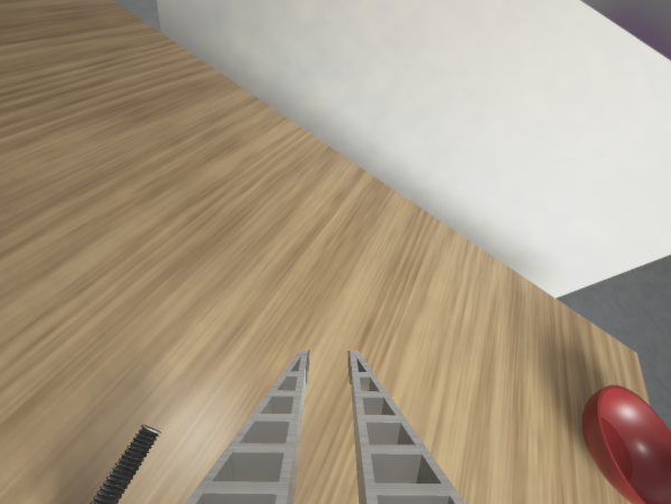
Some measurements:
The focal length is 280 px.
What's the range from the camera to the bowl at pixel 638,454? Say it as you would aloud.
Eleven inches
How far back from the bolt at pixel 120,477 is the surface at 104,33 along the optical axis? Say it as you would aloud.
Seven inches
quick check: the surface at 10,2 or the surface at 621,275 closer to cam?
The surface at 10,2
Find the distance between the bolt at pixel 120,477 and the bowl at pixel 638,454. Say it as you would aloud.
Seventeen inches
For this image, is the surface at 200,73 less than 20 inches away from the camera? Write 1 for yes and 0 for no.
1
